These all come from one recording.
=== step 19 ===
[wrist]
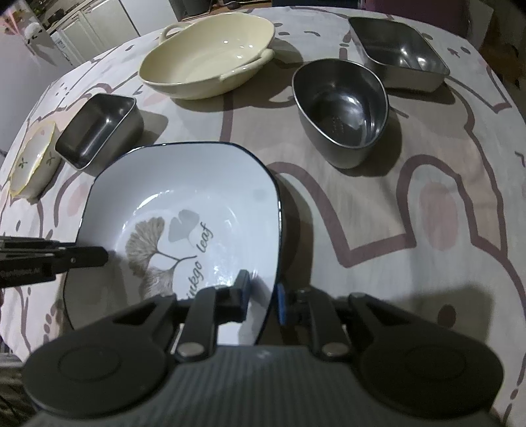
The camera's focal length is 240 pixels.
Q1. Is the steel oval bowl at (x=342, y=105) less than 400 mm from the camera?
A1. yes

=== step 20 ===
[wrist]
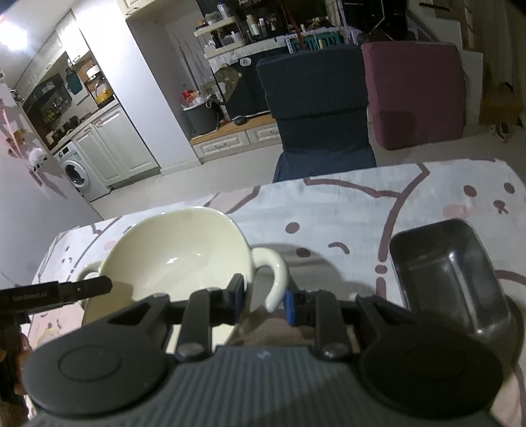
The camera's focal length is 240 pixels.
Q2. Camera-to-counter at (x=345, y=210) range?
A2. 320 mm

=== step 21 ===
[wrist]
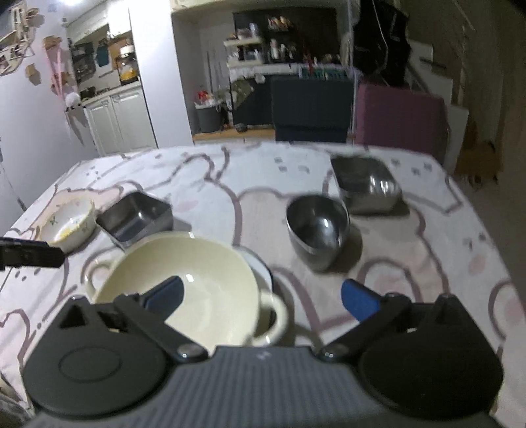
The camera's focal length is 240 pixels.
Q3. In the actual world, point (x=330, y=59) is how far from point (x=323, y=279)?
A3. 2105 mm

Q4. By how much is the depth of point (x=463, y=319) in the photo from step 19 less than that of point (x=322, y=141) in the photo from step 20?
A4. 809 mm

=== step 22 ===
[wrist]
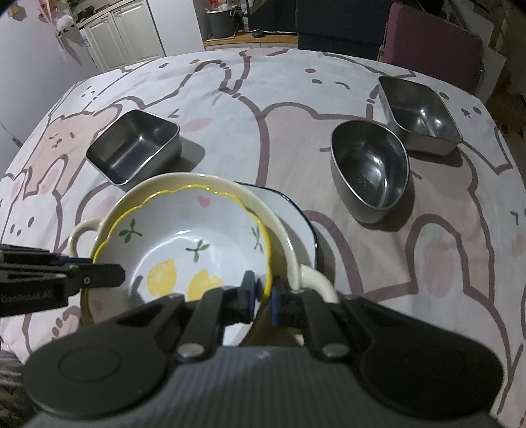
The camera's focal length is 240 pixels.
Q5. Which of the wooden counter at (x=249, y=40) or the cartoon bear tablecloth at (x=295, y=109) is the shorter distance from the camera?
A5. the cartoon bear tablecloth

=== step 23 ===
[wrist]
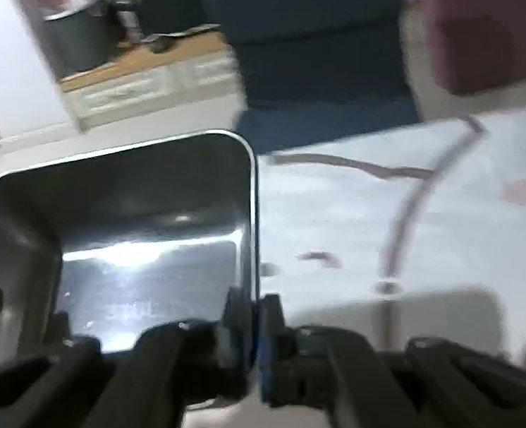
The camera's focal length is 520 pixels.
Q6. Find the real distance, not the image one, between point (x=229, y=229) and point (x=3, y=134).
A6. 2371 mm

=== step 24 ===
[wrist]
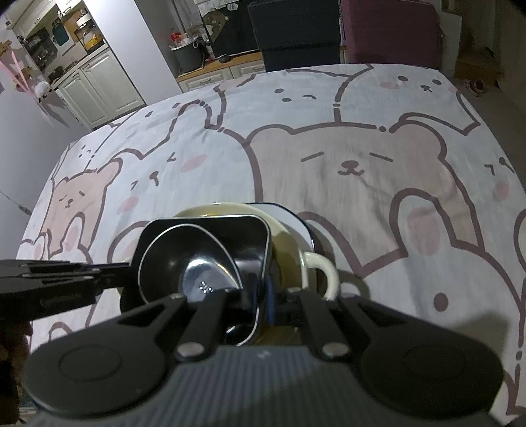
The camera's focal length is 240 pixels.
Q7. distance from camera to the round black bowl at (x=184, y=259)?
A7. 201 mm

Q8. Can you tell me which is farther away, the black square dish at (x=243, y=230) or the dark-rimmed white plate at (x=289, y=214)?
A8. the dark-rimmed white plate

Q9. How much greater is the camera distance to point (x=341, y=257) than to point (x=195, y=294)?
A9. 66 mm

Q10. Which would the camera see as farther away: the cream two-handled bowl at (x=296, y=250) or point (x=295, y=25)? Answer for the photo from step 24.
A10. point (x=295, y=25)

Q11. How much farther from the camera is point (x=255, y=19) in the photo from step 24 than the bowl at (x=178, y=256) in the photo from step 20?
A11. 560 mm

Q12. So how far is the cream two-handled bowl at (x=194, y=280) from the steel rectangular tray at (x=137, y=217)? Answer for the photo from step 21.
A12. 220 mm

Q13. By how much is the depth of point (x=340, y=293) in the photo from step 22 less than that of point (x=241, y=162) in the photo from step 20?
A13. 1694 mm

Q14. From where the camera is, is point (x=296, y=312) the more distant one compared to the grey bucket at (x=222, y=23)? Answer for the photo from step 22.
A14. no

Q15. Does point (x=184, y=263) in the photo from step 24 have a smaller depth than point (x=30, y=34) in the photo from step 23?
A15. yes

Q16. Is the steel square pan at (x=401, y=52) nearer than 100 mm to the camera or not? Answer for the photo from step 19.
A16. no

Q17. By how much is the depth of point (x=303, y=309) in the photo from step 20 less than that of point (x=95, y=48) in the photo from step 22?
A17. 1565 mm

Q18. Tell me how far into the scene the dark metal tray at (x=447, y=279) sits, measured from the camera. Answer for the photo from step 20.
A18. 208 mm

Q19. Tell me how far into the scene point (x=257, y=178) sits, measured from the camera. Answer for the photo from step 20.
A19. 1677 mm

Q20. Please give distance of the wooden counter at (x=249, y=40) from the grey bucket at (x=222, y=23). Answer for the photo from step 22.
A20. 285 mm

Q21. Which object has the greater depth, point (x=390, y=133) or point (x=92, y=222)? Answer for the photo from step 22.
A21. point (x=390, y=133)

